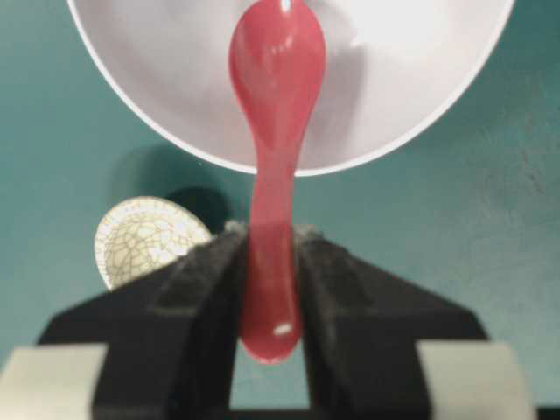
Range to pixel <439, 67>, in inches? Seen from the camera, pixel <439, 67> lies at a depth of 8.2 inches.
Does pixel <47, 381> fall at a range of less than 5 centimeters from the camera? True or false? false
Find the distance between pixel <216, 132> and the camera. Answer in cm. Pixel <216, 132> appears at a camera distance of 22.1 centimeters.
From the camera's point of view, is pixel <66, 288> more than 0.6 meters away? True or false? false
